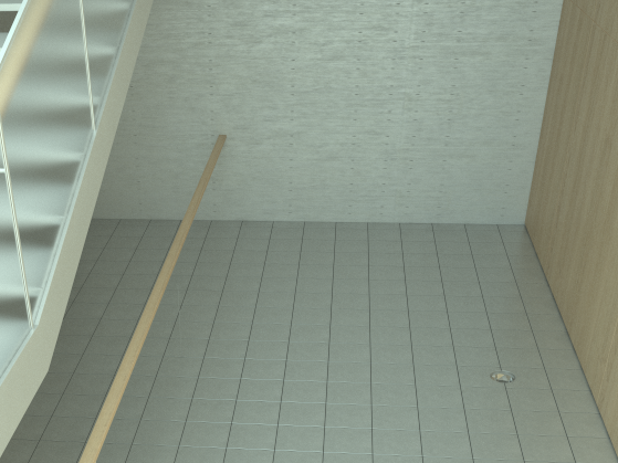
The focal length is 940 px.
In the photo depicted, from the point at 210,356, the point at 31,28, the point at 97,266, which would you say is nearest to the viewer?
the point at 31,28

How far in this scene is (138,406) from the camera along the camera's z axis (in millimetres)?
6645

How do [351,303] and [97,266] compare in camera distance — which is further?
[97,266]

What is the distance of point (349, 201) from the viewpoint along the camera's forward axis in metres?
10.2

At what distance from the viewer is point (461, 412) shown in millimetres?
6652

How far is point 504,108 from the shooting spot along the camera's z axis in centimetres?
983

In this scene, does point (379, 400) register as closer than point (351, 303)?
Yes

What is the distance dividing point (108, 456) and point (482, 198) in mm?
5382

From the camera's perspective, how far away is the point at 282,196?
1018cm

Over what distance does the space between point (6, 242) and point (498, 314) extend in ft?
17.3

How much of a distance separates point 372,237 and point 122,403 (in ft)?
12.8

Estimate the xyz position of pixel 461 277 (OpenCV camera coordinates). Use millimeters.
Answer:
(1369, 433, 8901)

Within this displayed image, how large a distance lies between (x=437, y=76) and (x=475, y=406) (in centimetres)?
395

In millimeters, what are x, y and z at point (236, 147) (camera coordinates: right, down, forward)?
(-739, -794, 10028)

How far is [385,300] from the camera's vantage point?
843 centimetres

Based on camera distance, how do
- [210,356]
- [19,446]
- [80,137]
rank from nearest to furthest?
[80,137]
[19,446]
[210,356]

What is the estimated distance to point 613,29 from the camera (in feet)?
25.1

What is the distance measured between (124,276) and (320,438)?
3.28 metres

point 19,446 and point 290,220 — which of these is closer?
point 19,446

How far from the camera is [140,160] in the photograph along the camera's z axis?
10.1m

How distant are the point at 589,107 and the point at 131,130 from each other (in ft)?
14.3

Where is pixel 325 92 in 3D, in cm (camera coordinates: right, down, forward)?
(13, -125, 983)

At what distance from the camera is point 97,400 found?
6.71m
